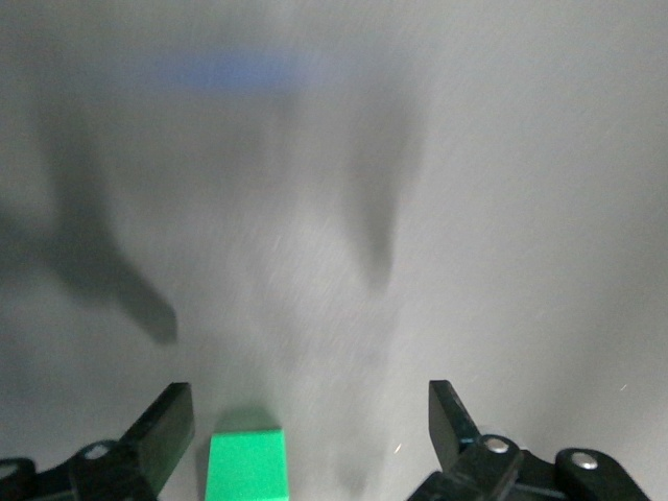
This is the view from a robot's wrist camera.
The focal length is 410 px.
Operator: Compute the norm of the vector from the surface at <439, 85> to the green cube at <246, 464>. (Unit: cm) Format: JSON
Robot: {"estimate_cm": 17.0}
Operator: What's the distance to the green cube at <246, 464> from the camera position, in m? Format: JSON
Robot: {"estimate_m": 0.176}
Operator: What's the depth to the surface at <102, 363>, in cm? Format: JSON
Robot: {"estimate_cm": 15.8}
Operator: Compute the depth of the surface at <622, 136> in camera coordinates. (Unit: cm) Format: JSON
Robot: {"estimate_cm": 15.5}
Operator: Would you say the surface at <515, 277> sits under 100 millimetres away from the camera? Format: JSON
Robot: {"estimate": false}
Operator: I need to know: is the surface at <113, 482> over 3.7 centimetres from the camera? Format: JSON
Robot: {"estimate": true}
